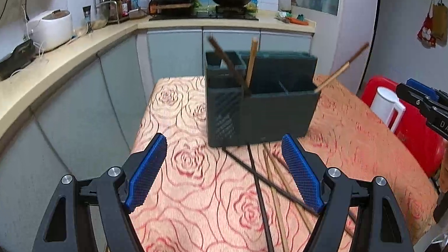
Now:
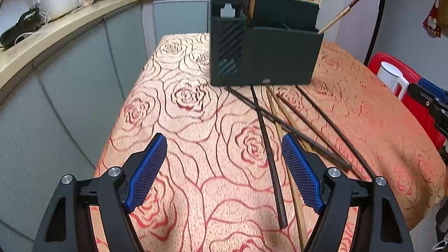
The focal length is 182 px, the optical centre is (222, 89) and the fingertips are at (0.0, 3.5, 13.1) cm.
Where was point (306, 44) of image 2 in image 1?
[303, 102]
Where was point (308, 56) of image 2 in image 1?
[304, 112]
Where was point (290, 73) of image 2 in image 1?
[286, 128]
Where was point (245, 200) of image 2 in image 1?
out of view
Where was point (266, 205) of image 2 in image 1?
out of view
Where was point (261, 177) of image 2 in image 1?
[257, 240]
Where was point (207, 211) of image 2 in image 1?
out of view
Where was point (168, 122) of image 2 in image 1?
[171, 190]
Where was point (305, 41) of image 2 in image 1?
[302, 101]
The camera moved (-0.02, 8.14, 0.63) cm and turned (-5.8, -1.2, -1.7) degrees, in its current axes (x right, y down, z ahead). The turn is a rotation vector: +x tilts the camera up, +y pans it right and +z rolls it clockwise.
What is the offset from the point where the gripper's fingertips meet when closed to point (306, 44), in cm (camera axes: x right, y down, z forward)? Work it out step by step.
Same point in image 1: (303, 102)
Lens distortion: too large to triangulate
Depth ≈ 29.6 cm
Right of the camera ≈ 15.2 cm
Down from the camera ≈ -8.1 cm
From the fingertips = (right, down, depth) - fingertips = (15.2, -8.1, 29.6) - (0.0, 3.5, 13.1) = (15.2, -11.6, 16.5) cm
Between the fingers? no
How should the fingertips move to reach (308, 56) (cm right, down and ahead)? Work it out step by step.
Same point in image 1: (304, 112)
Lens distortion: too large to triangulate
Depth ≈ 31.2 cm
Right of the camera ≈ 16.2 cm
Down from the camera ≈ -6.2 cm
From the fingertips = (right, down, depth) - fingertips = (16.2, -6.2, 31.2) - (0.0, 3.5, 13.1) = (16.2, -9.7, 18.1) cm
Between the fingers? no
